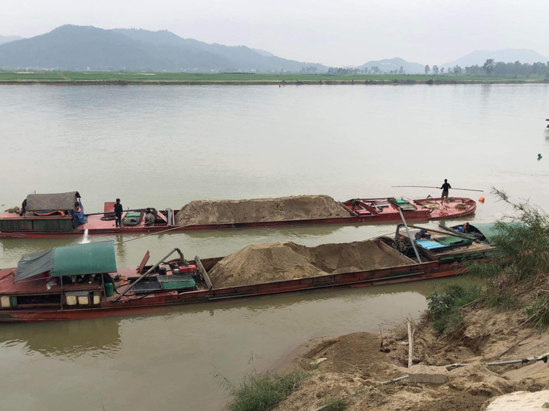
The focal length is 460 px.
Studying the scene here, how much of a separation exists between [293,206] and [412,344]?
42.1 ft

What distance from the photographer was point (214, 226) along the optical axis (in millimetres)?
22124

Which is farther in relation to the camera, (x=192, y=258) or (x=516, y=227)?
(x=192, y=258)

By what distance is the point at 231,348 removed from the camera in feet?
43.9

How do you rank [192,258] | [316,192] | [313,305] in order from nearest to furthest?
[313,305], [192,258], [316,192]

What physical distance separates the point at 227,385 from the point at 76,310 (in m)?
5.45

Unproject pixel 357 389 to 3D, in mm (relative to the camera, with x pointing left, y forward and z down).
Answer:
(-1551, 8596, 3471)

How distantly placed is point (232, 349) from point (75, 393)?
4255mm

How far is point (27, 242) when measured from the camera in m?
20.4

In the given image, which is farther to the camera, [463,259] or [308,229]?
[308,229]

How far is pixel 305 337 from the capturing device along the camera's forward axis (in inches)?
552

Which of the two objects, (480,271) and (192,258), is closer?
(480,271)

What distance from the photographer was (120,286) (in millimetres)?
14950

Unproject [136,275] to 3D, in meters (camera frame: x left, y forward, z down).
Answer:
(4.76, 15.66, 2.42)

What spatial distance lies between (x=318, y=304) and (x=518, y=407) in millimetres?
9460

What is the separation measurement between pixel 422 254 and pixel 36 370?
13.8 meters

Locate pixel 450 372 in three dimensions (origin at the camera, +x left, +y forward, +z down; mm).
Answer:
(-3330, 8663, 3162)

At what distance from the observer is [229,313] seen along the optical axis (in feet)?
49.8

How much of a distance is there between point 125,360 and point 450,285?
9722mm

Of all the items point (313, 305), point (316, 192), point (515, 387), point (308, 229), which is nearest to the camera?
point (515, 387)

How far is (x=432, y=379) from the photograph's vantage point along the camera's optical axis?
8.49 meters

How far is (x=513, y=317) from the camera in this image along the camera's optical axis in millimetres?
10752

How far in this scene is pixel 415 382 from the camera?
8538 mm
